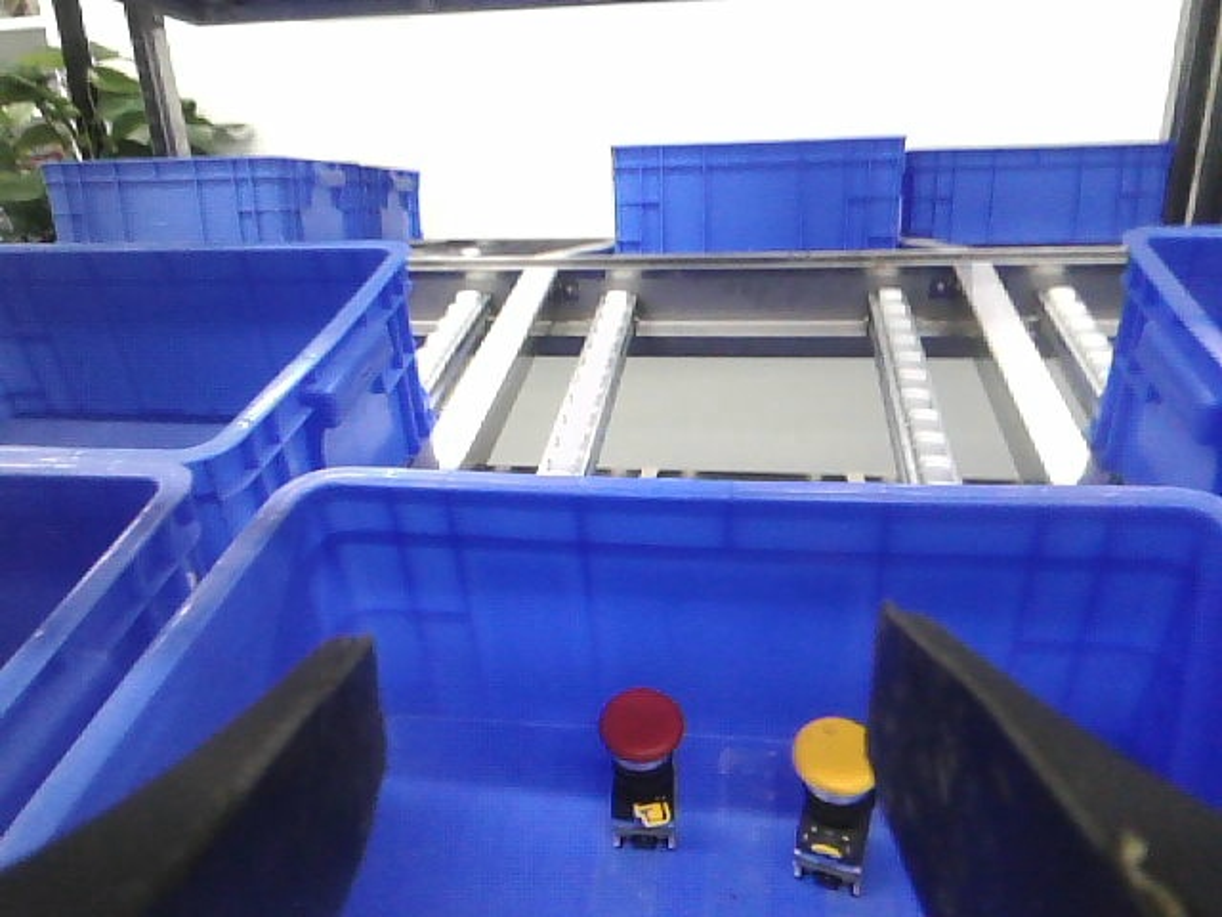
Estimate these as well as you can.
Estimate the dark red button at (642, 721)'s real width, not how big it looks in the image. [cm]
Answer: About 3.8 cm across.
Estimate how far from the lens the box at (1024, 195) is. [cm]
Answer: The box at (1024, 195) sits about 171.2 cm away.
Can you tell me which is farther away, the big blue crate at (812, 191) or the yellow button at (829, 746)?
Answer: the big blue crate
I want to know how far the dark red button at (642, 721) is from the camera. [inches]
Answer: I'd say 16.9 in.
